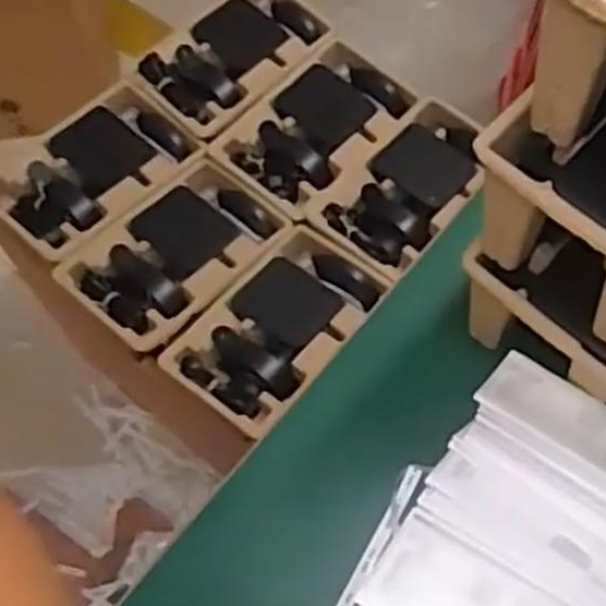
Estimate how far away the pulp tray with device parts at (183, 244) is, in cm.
92.5
